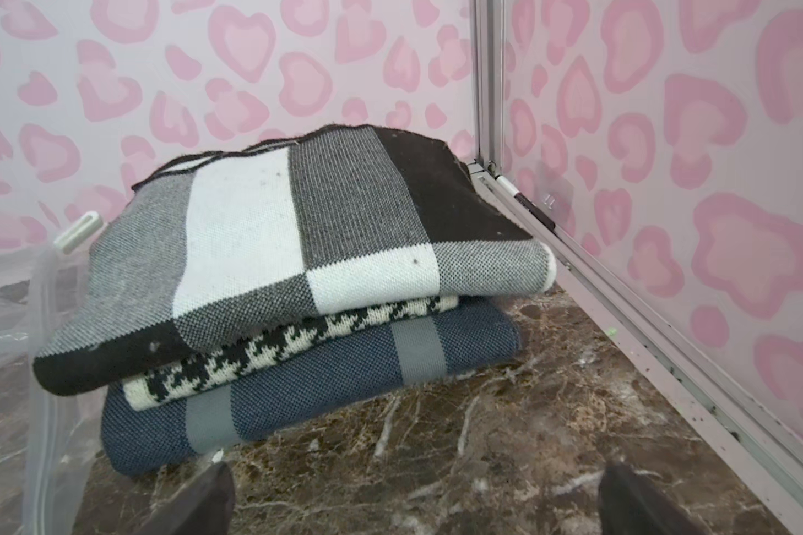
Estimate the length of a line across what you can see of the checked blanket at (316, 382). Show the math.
True span: about 28.8 cm
Edges: (101, 435), (517, 333)
Span in pixels = sqrt((517 - 101)^2 + (435 - 333)^2) = 428 px
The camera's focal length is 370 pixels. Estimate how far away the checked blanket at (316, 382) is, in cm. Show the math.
Depth = focal length * true span / span in pixels = 370 * 28.8 / 428 = 24.9 cm
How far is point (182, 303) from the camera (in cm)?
21.1
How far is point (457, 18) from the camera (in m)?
0.49
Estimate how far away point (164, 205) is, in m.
0.28
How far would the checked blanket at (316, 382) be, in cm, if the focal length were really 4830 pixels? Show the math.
Depth = focal length * true span / span in pixels = 4830 * 28.8 / 428 = 325.0 cm
